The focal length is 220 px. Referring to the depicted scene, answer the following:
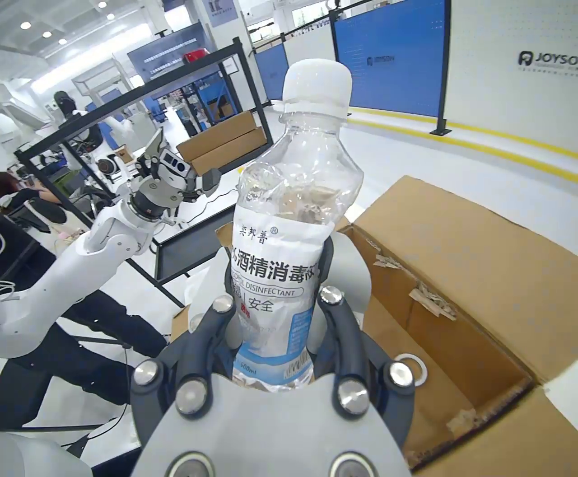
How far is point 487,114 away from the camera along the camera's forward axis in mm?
1580

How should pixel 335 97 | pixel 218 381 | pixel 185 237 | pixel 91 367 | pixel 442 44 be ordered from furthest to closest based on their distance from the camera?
pixel 442 44, pixel 185 237, pixel 91 367, pixel 335 97, pixel 218 381

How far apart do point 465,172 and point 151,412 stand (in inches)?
81.53

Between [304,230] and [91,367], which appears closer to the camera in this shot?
[304,230]

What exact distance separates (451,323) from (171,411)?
0.322 m

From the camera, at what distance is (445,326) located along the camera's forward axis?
27.6 cm

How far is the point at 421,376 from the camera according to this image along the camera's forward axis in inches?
12.87

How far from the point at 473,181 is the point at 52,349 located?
2.359 m

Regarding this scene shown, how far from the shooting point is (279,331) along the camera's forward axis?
123 millimetres

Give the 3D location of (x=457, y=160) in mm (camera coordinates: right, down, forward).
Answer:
(1391, -634, 1609)

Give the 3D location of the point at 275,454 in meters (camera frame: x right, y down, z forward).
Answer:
(-0.001, 0.052, 0.052)

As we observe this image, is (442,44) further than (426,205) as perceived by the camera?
Yes

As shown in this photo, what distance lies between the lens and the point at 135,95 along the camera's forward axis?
622 mm

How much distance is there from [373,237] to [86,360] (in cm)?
109.1

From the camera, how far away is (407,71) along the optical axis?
1.903m

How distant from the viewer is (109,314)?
0.900 meters

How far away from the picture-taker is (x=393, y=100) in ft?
7.181
